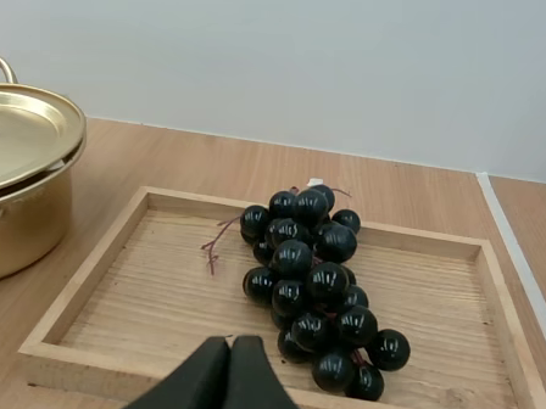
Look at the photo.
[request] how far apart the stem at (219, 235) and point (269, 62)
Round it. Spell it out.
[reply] Nineteen centimetres
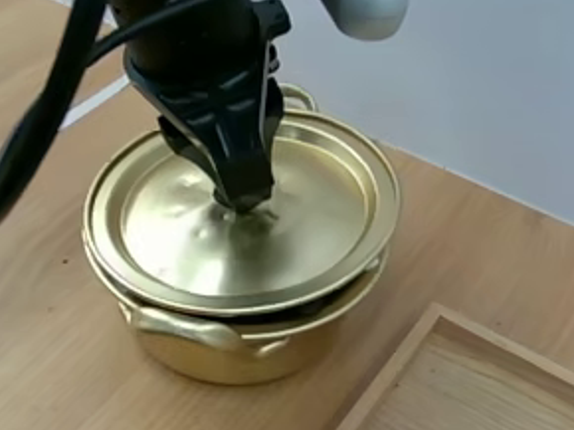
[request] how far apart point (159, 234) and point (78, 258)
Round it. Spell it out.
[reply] Eleven centimetres
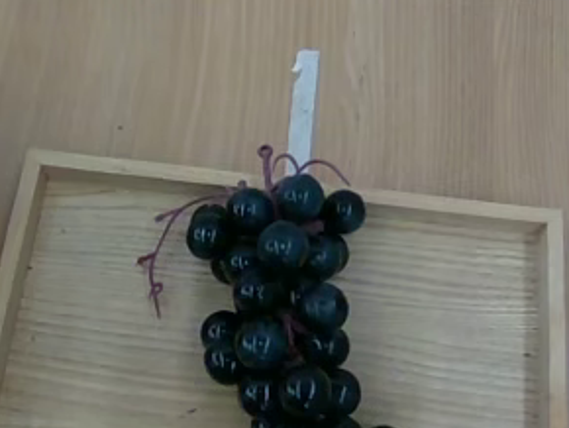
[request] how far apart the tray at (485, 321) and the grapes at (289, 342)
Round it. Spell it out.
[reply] Eleven centimetres
